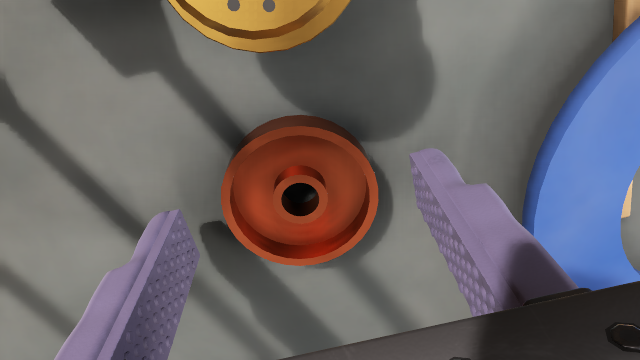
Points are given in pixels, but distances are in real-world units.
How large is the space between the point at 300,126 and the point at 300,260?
0.051 m

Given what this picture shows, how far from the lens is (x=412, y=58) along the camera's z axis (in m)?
0.147

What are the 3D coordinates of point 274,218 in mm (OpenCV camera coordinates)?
(-17, 14, 167)

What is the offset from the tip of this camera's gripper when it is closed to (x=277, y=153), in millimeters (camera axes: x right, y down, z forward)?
(-8, -18, 4)

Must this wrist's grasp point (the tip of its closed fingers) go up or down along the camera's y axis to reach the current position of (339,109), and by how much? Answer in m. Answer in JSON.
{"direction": "up", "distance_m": 0.033}

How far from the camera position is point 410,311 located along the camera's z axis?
194 mm

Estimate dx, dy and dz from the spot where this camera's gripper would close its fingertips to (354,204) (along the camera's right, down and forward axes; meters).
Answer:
(0.019, 0.000, 0.014)

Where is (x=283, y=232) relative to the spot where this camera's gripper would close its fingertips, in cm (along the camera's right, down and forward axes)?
(-0.7, 1.1, 1.8)

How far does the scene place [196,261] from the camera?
0.502 feet

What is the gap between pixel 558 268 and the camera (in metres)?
0.085

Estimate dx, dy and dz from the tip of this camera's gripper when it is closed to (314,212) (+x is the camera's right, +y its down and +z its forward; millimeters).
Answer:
(5, 3, 5)

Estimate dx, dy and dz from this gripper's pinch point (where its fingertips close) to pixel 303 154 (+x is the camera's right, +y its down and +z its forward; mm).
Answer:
(1, -18, 4)

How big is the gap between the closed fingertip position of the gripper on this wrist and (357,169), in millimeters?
25

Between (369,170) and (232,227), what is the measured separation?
0.170ft

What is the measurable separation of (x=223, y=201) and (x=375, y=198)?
5.2cm

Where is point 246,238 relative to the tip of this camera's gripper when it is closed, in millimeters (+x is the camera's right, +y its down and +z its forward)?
(-19, 12, 7)

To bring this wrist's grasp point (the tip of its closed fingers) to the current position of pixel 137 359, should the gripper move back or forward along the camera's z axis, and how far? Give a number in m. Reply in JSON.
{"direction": "back", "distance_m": 0.050}

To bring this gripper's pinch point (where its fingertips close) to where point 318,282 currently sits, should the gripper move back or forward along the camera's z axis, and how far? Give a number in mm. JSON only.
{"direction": "forward", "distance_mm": 32}

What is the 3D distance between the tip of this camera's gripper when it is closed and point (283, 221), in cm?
1.8

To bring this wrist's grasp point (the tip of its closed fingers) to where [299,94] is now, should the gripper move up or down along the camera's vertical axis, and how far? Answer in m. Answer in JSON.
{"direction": "up", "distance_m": 0.037}
